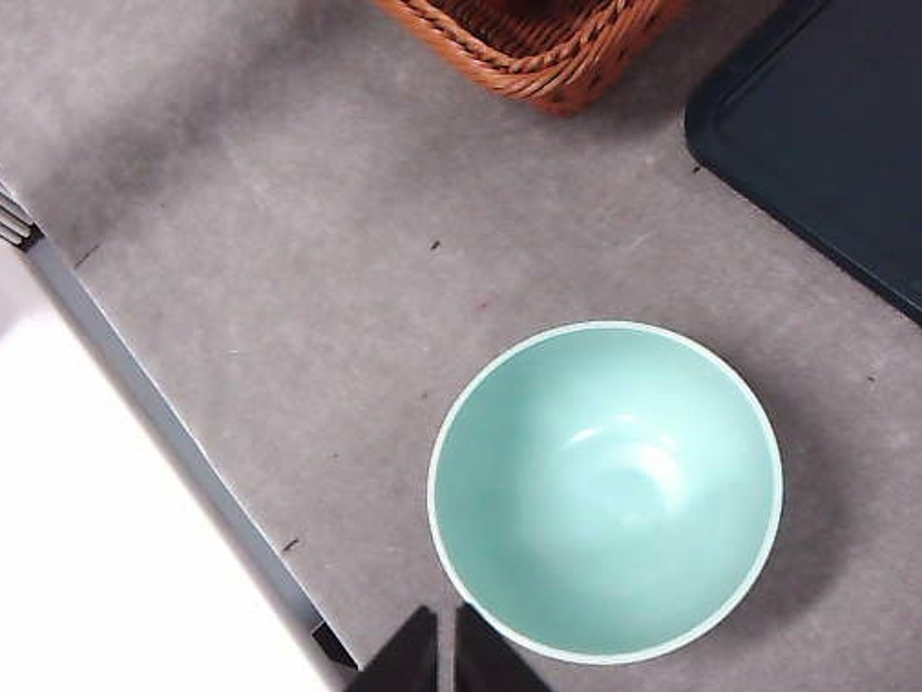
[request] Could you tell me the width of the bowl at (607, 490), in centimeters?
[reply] roughly 11.5 centimeters
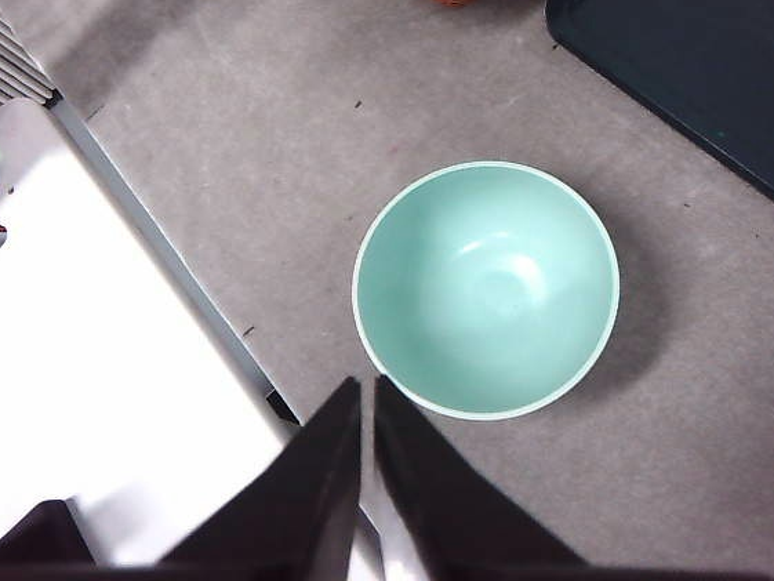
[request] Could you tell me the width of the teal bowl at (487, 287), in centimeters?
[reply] roughly 11.6 centimeters
